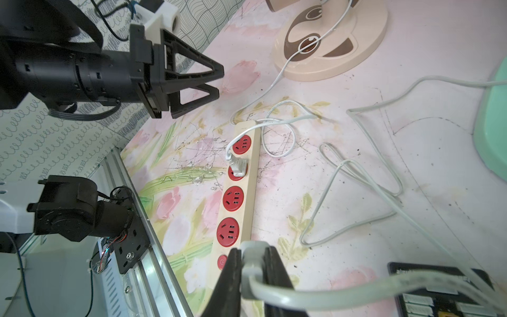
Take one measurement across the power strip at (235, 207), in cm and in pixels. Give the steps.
Physical span ≈ 5.3 cm
Opposite edges: (219, 205), (252, 211)
Span in the image = √((252 − 219)² + (211 − 205)²) = 34 px
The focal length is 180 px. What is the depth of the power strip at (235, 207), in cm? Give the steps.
Depth = focal length × physical span ÷ span in the image = 180 × 5.3 ÷ 34 = 28.1 cm
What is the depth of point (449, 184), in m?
0.20
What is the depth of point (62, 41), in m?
0.18
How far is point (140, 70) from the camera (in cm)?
18.8
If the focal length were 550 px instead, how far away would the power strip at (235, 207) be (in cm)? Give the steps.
Depth = focal length × physical span ÷ span in the image = 550 × 5.3 ÷ 34 = 85.7 cm
